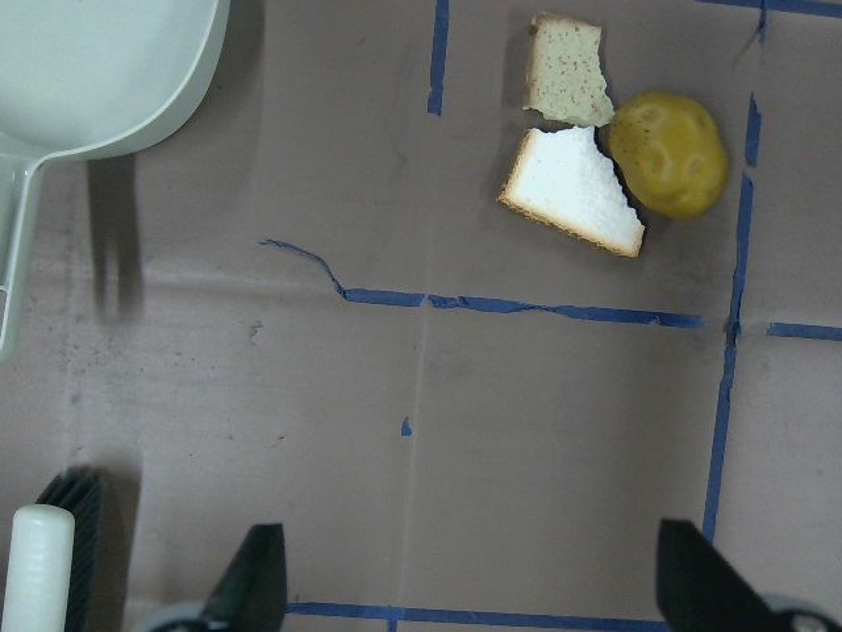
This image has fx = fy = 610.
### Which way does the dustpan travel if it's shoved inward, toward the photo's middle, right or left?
Right.

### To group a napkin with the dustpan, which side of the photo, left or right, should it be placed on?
Left.

